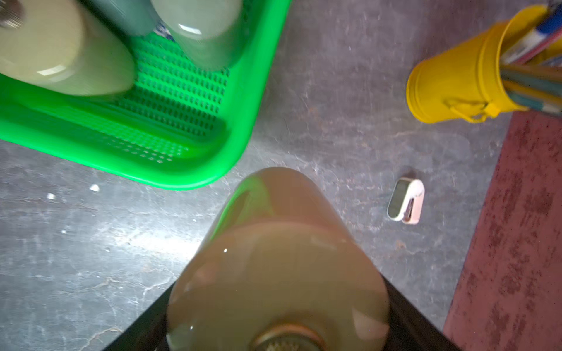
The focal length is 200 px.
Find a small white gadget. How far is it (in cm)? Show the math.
Location: (405, 201)
Endpoints: (402, 221), (410, 178)
Size in the image = √((410 - 402)² + (221 - 178)²) = 44 px
True size ≈ 6.3 cm
Distance from the camera = focal length × true size / size in the image = 200 × 6.3 / 44 = 28.6 cm
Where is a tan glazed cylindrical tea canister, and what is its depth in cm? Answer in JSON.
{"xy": [274, 258], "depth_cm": 6.1}
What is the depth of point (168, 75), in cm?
25.1
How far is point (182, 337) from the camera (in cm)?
6.4
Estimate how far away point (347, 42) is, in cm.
28.7
